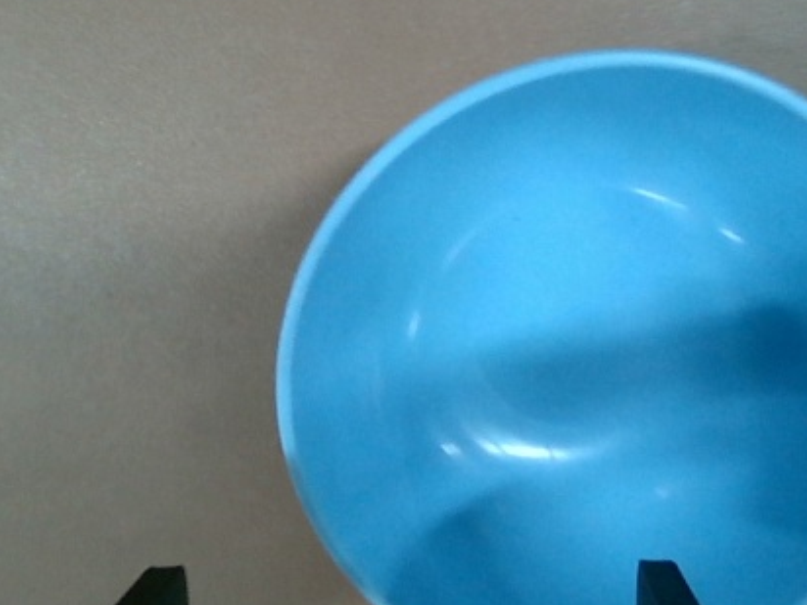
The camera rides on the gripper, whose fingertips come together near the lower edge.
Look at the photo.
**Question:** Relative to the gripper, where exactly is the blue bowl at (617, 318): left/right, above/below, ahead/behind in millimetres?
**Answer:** right 51 millimetres, up 52 millimetres, forward 41 millimetres

